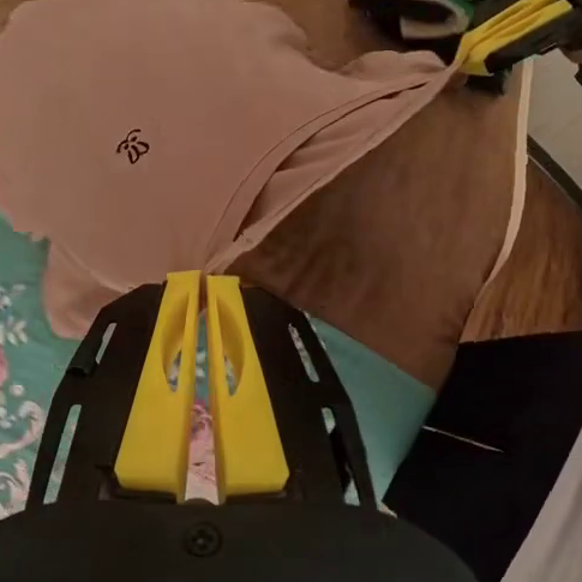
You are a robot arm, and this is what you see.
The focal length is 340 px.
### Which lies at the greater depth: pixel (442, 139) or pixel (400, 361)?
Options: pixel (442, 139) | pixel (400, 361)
pixel (442, 139)

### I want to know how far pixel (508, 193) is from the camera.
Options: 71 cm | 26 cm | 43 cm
71 cm

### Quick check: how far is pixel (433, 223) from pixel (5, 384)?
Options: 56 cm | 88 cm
88 cm

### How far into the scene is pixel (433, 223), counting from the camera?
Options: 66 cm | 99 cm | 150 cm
66 cm

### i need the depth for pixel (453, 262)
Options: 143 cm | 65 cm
65 cm

